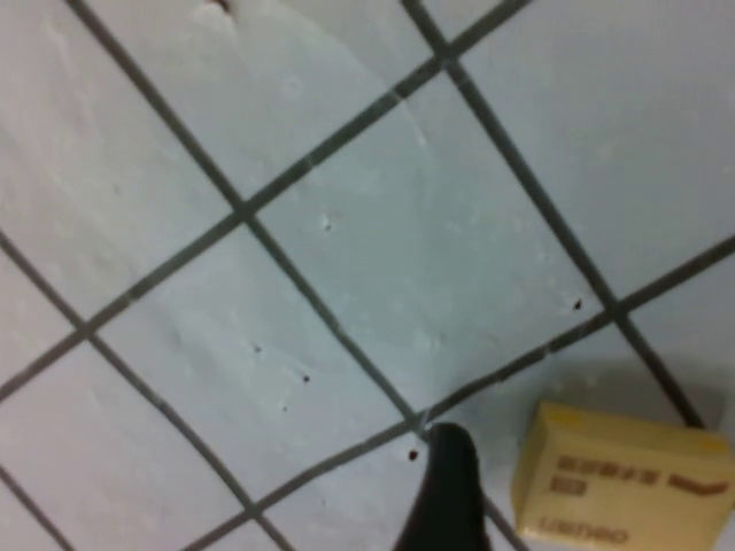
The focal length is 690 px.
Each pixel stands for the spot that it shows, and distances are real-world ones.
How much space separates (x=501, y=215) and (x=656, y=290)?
1.31 inches

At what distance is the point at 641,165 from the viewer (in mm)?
128

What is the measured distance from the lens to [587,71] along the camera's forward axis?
123 mm

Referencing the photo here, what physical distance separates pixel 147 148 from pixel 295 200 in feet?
0.099

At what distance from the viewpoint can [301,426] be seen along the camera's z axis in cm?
15.7

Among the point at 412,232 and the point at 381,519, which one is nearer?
the point at 412,232

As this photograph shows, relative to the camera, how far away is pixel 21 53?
0.132 meters

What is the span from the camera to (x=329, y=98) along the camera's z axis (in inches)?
5.09

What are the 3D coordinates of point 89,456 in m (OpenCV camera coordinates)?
(-0.066, 0.039, 0.167)

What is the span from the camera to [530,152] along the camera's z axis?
0.129 metres

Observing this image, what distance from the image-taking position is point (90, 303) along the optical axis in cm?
15.1

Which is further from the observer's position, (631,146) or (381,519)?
(381,519)

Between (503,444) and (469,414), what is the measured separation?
0.010 metres

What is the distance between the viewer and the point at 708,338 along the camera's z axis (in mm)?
140

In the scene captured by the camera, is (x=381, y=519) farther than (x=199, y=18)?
Yes

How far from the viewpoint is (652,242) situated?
0.133m

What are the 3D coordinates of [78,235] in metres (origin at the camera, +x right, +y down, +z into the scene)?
(-0.059, -0.011, 0.145)

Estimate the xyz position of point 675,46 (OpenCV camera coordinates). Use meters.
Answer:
(0.053, -0.042, 0.120)

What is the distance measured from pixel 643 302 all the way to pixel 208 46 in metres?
0.095

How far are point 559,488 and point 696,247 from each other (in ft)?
0.171

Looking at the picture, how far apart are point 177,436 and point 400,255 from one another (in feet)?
0.226
